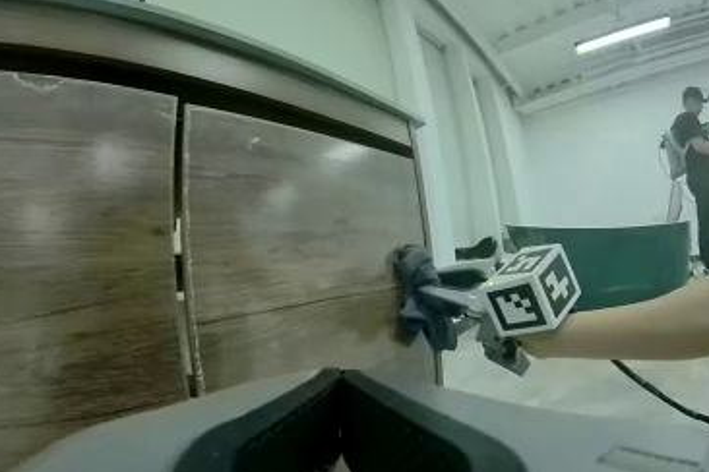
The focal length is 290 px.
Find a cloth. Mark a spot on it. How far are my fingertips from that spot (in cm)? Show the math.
Where the fingertips would meet: at (351, 360), depth ≈ 11.0 cm
Cloth: at (427, 316), depth ≈ 38.7 cm
Forward = object depth − fingertip depth = 38.7 − 11.0 = 27.7 cm
Right of the fingertips ≈ 12.5 cm
Down from the fingertips ≈ 7.2 cm
Total distance = √(forward² + right² + down²) = √(27.7² + 12.5² + 7.2²) = 31.2 cm
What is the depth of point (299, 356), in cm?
28.2
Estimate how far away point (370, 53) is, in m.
1.68
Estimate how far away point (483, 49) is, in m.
2.65
